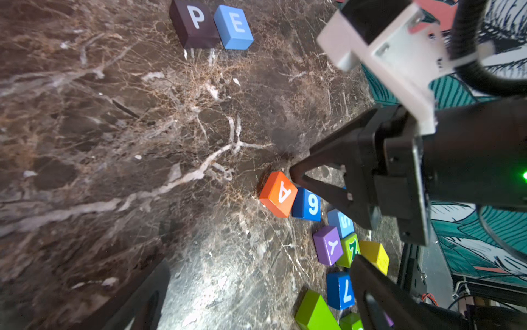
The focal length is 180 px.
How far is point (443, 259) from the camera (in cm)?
49.1
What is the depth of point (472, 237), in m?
0.467
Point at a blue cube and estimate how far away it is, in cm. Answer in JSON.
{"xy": [341, 297], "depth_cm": 19.5}
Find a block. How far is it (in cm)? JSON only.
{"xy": [279, 191], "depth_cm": 16.8}
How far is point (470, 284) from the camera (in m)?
0.503
